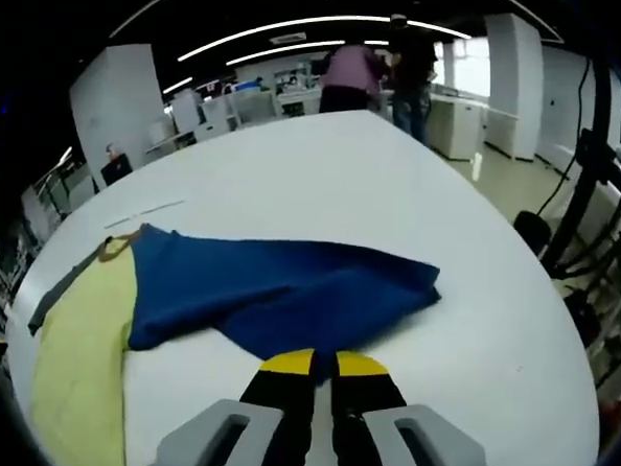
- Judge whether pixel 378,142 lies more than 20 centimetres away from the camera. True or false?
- true
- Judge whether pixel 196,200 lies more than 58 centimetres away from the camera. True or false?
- false
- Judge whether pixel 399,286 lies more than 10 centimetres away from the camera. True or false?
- true
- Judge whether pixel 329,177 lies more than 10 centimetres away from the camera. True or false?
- true
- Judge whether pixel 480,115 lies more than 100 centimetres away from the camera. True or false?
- true
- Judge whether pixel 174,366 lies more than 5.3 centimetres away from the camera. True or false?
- true
